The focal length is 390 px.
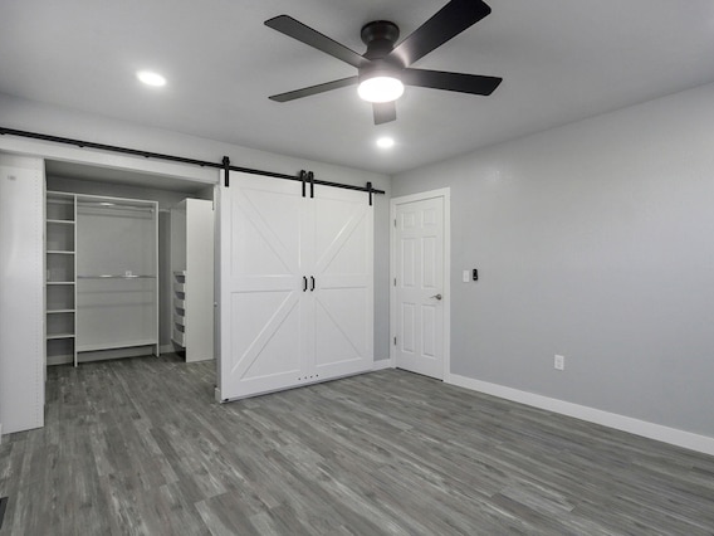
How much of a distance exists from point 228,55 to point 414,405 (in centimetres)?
329

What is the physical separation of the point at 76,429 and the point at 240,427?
52.4 inches

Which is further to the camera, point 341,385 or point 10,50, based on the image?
point 341,385

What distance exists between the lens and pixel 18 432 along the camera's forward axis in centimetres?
312

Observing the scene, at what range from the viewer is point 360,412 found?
3623 mm

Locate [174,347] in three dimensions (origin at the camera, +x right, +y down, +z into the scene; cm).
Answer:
(-296, 129, 630)

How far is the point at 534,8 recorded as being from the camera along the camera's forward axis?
76.2 inches

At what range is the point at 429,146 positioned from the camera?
4.11 metres

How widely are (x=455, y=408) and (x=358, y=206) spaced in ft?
8.71

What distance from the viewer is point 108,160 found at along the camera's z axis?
3328mm

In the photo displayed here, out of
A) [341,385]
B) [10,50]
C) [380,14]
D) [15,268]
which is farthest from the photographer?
[341,385]

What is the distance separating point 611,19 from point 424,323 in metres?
3.53

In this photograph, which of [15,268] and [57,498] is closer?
[57,498]

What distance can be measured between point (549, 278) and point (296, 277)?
2.64 metres

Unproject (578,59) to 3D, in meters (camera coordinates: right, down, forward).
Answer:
(1.39, -1.30, 2.41)

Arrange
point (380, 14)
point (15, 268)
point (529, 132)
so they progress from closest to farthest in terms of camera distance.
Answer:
point (380, 14) < point (15, 268) < point (529, 132)

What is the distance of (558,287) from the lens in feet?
11.7

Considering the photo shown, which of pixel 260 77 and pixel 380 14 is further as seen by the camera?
pixel 260 77

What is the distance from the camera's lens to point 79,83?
2751 mm

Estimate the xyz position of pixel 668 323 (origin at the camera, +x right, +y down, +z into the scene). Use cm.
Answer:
(238, 43, 293)

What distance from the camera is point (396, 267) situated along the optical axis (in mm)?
5268

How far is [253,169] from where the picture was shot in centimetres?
414

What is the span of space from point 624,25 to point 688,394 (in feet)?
8.42
